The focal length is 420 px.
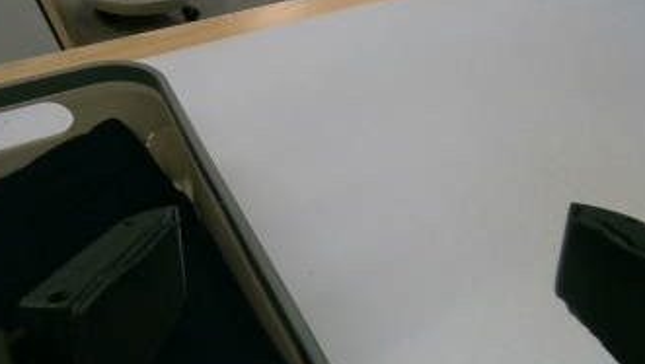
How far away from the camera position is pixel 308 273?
0.251 meters

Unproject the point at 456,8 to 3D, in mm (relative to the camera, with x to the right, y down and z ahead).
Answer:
(156, -200, 496)

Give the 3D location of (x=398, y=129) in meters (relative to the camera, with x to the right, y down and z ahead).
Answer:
(0.061, -0.042, 0.343)

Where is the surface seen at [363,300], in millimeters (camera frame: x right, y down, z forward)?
(23, 68, 239)

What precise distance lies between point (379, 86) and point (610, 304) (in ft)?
1.073

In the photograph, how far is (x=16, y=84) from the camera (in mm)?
228

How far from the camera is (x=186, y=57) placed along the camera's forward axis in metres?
0.418

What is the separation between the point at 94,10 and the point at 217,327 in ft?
6.744

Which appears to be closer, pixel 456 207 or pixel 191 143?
pixel 191 143

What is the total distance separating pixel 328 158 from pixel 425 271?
114 millimetres

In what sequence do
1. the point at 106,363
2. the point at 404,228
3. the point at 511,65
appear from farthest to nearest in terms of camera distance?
1. the point at 511,65
2. the point at 404,228
3. the point at 106,363

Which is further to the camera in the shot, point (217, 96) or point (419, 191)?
point (217, 96)

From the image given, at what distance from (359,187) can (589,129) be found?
0.666 ft

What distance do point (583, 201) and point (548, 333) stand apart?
0.111 m

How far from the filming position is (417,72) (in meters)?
0.401

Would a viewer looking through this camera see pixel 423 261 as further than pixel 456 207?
No

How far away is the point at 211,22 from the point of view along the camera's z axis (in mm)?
511

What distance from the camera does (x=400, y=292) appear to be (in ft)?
0.793

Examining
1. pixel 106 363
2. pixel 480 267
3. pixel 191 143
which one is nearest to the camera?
pixel 106 363

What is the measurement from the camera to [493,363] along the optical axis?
21.4cm

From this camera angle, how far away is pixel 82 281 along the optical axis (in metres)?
0.063

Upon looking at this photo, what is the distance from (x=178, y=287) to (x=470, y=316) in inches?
7.47

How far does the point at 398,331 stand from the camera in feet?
0.741
